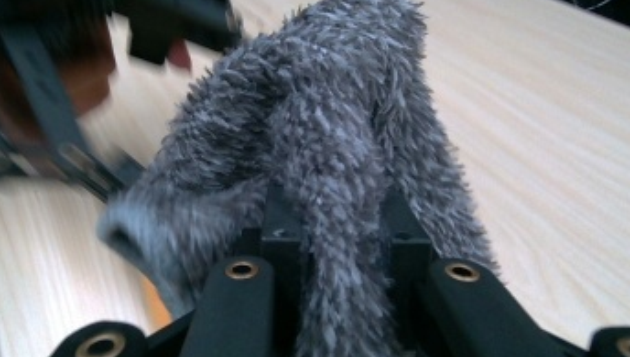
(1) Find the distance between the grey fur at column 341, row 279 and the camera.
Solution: approximately 7.6 cm
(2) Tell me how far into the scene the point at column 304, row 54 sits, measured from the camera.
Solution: approximately 9.0 cm
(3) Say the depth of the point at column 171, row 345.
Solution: approximately 6.5 cm
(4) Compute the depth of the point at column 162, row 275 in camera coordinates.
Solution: approximately 9.3 cm
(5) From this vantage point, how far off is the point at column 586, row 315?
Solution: approximately 20.5 cm
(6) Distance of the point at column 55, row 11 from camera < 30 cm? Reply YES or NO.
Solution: YES
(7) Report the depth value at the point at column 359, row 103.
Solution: approximately 9.2 cm
